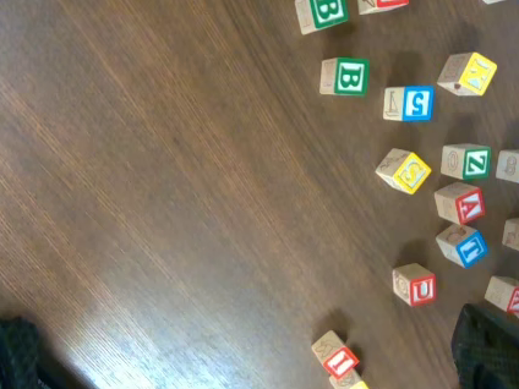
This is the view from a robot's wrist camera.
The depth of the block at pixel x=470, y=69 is 36.0 centimeters.
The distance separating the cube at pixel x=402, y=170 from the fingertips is 32.4 centimeters.
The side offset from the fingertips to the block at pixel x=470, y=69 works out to 21.6 centimeters right.
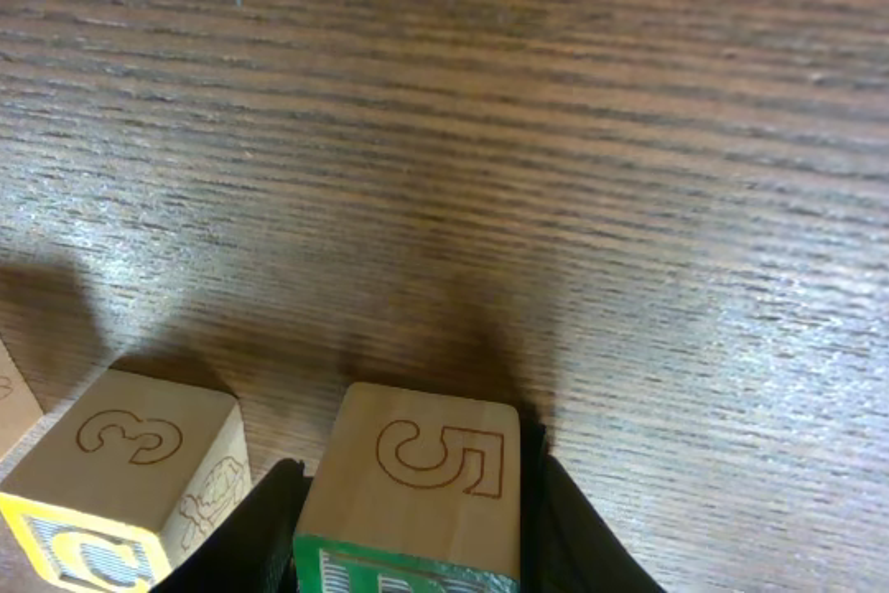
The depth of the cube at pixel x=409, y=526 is 7.3 centimeters.
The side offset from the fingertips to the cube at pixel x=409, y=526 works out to 0.4 centimeters right.
